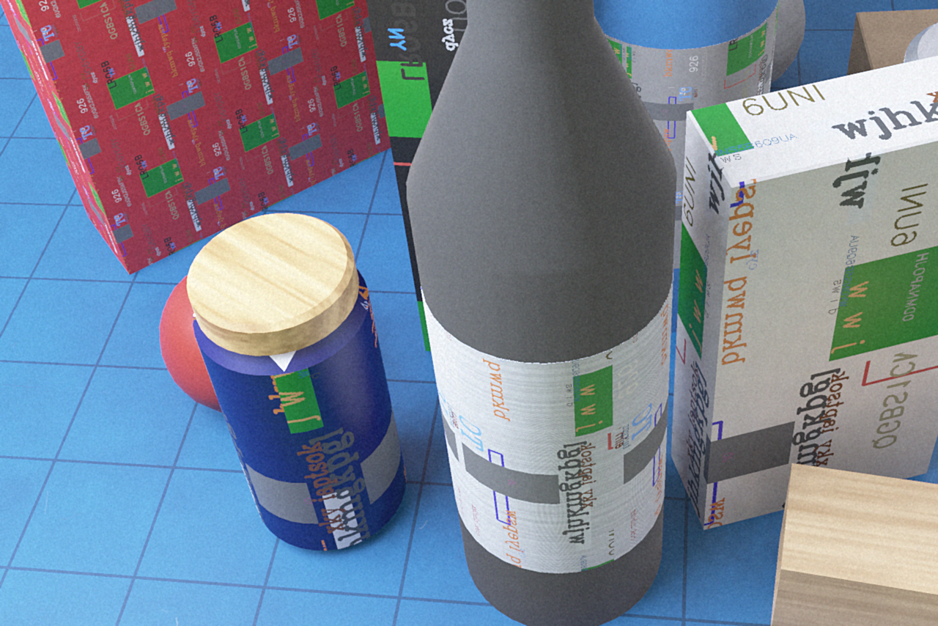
Determine whether the jar at (x=300, y=377) is positioned farther from the camera than the spot at (x=69, y=586).
=> no
Tell me how far into the scene the box at (x=807, y=289) sits, measured from the camera.
=> 406 mm
Estimate depth: the spot at (x=879, y=484).
=> 443 mm
How far apart are the box at (x=807, y=289) and the jar at (x=300, y=377) in real space, point to point?
=> 166 mm
Tell me how far into the scene the spot at (x=500, y=418) sits, measured from the camera.
=> 384 mm
Estimate the true distance between the spot at (x=879, y=484) and the spot at (x=500, y=418).
=> 148 mm
